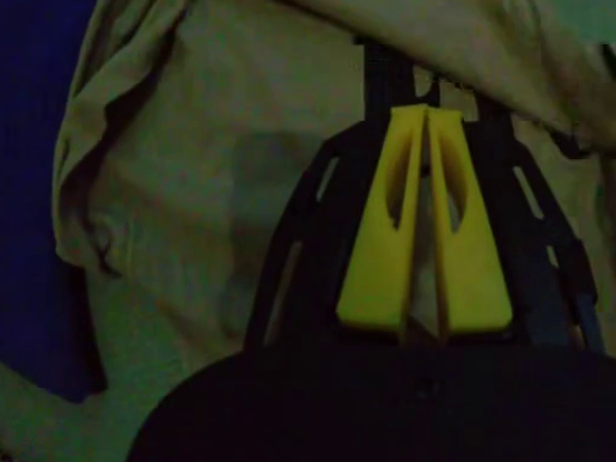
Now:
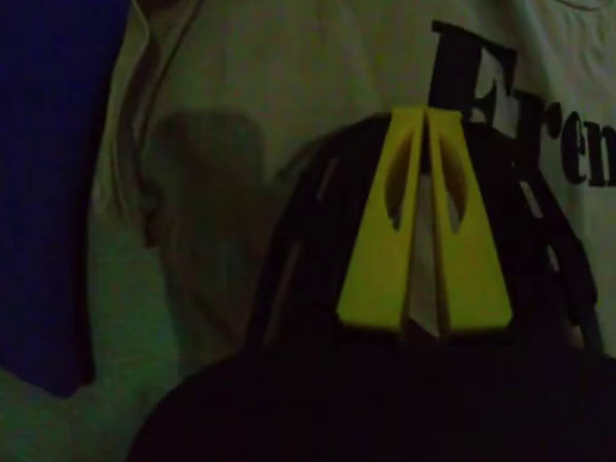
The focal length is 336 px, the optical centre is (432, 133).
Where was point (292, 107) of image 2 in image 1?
[239, 124]
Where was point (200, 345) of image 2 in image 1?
[182, 360]
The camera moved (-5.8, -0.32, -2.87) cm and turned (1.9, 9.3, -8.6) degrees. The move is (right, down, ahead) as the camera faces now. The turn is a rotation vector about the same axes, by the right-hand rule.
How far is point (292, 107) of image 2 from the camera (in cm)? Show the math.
In image 1: (239, 124)
Lens distortion: too large to triangulate
Estimated depth ≈ 19.0 cm
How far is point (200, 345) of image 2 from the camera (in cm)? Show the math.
In image 1: (182, 360)
Lens distortion: too large to triangulate
Estimated depth ≈ 13.3 cm
